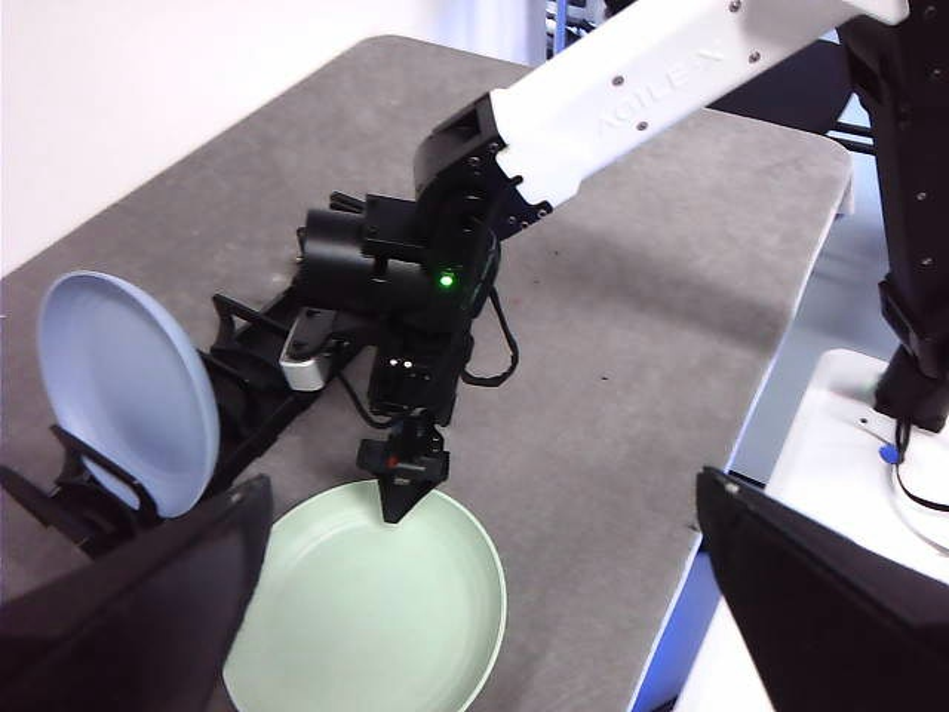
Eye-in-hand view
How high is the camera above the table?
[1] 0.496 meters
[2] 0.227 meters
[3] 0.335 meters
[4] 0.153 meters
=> 1
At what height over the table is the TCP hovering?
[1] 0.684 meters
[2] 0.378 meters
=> 2
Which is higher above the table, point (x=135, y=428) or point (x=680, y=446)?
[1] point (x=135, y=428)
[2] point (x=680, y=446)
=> 1
